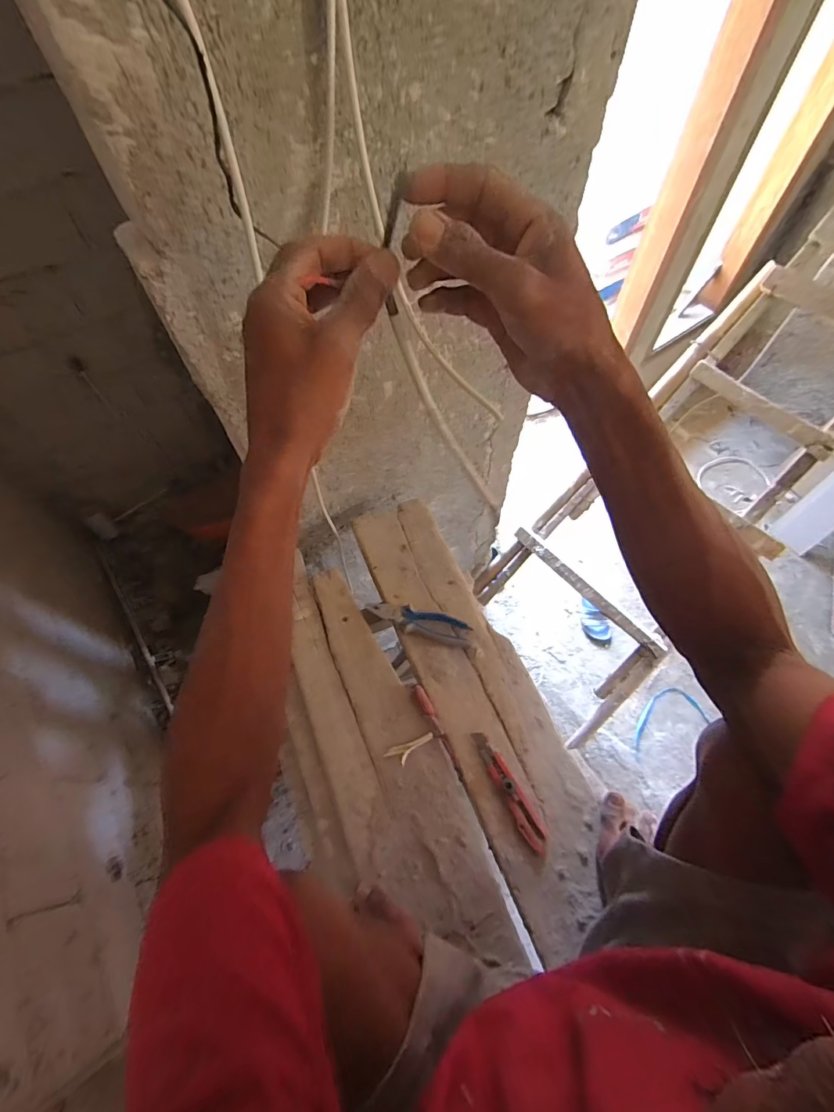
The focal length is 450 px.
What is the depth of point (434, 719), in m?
0.699
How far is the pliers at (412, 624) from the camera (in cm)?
77.5
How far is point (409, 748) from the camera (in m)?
0.678
